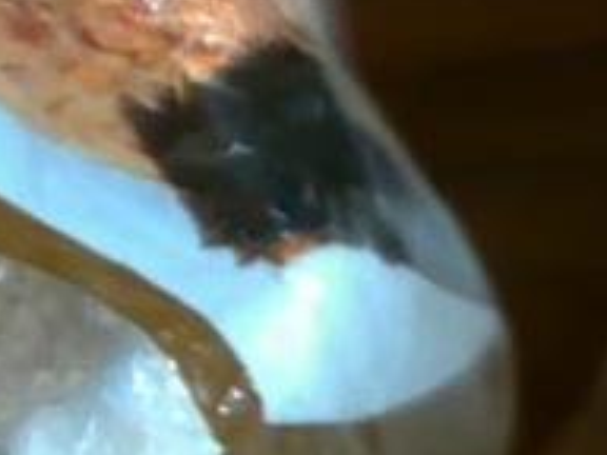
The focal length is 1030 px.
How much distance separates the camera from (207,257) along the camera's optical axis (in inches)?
2.80

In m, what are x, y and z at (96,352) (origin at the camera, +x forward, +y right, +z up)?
(0.080, -0.017, -0.010)

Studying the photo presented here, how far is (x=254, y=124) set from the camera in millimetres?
68

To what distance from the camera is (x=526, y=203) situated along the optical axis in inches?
2.53

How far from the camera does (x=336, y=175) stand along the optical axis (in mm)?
67

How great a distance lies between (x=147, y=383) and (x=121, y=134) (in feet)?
0.068

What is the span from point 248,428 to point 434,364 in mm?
16

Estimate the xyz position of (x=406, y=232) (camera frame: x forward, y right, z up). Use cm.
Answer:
(6.7, 0.6, 0.0)

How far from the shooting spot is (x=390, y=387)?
7.0 centimetres

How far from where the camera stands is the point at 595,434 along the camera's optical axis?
0.212 ft

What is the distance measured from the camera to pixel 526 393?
66 millimetres

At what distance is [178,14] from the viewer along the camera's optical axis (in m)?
0.068

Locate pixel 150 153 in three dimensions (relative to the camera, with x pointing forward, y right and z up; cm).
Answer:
(7.0, -1.1, 0.5)

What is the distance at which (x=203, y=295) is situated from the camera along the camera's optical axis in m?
0.073
